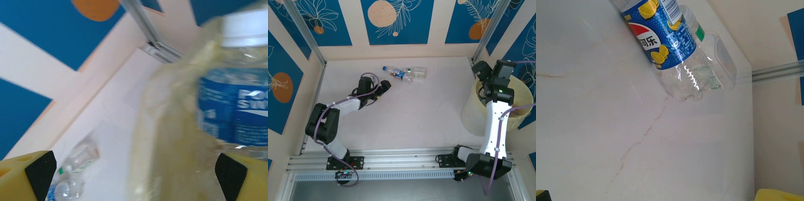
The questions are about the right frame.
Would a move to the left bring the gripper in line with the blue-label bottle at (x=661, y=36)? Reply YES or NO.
NO
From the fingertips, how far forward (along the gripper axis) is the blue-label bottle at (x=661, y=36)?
16.8 cm
